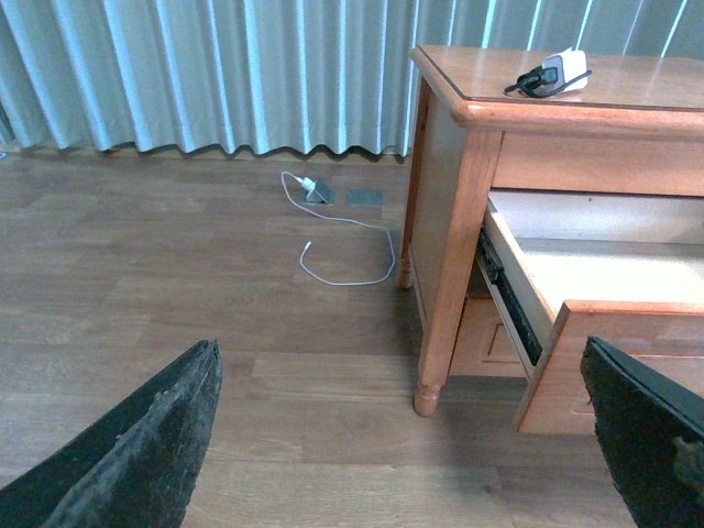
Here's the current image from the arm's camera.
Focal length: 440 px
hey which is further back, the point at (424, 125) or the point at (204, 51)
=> point at (204, 51)
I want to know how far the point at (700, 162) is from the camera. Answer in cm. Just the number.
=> 45.5
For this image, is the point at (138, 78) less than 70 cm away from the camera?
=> no
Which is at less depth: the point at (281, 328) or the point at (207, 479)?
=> point at (207, 479)
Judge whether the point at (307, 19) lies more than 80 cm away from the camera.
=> yes
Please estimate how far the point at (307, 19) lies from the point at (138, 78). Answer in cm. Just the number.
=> 63.3
